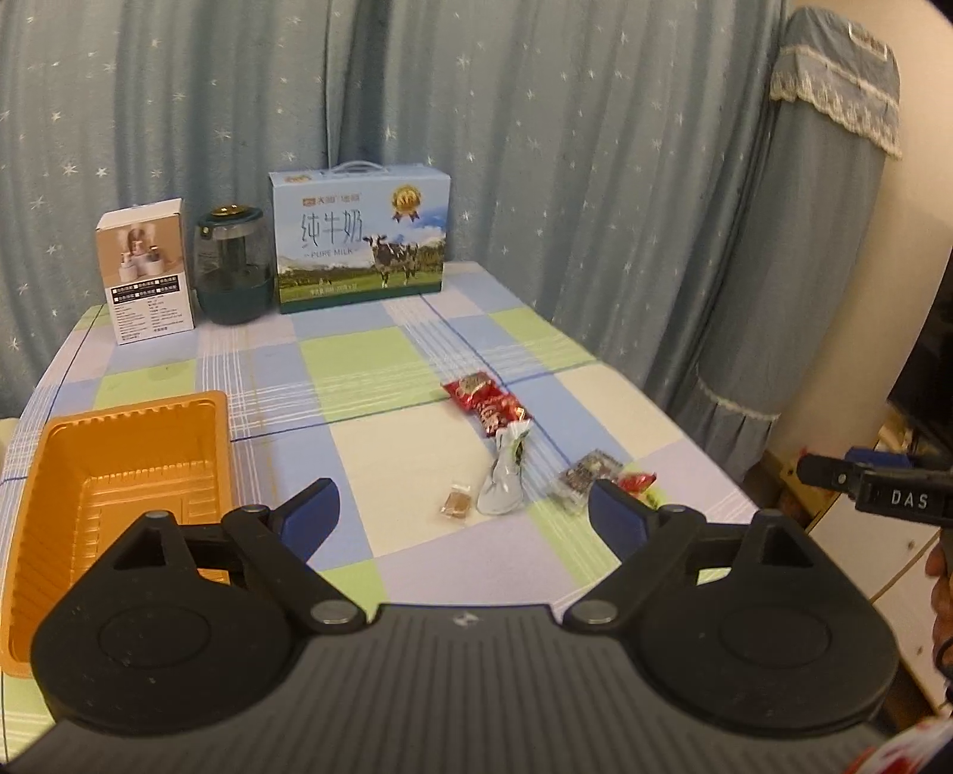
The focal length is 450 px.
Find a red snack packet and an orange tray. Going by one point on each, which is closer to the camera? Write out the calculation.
Red snack packet: at (471, 388), depth ≈ 50.0 cm
Orange tray: at (100, 468), depth ≈ 33.1 cm
Depths: 33.1 < 50.0
Closer to the camera: orange tray
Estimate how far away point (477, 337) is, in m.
0.639
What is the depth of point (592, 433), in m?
0.495
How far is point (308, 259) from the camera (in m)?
0.615
